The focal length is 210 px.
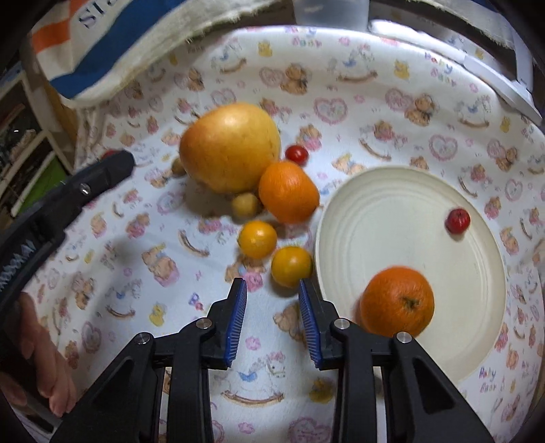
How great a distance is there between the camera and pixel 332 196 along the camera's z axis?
15.3cm

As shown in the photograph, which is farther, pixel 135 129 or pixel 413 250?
pixel 135 129

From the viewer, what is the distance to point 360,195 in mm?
168

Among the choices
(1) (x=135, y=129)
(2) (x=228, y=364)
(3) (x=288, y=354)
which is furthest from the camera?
(1) (x=135, y=129)

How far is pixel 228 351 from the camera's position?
0.213ft

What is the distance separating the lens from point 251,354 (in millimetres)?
122

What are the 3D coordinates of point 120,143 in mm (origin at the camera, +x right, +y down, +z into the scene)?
(-307, -174, 312)

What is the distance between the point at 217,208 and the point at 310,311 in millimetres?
139

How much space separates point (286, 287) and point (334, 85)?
192mm

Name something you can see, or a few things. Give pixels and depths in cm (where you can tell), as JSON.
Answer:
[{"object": "loose orange", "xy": [289, 192], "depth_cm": 14.6}, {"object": "small red fruit", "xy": [458, 220]}, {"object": "cream plate", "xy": [341, 211], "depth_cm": 15.6}, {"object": "yellow fruit", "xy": [291, 266], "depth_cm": 13.0}, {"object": "small tan fruit", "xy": [244, 205], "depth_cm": 16.8}]

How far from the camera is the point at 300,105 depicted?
0.656 ft

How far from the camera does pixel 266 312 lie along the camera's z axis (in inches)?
5.42

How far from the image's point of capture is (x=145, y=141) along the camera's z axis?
0.293 m

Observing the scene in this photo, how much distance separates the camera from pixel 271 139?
6.21 inches

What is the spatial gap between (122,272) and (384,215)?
249 mm

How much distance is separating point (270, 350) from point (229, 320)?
6.4cm

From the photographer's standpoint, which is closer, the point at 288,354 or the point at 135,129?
the point at 288,354

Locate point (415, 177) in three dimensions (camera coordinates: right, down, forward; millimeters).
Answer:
(147, -54, 174)
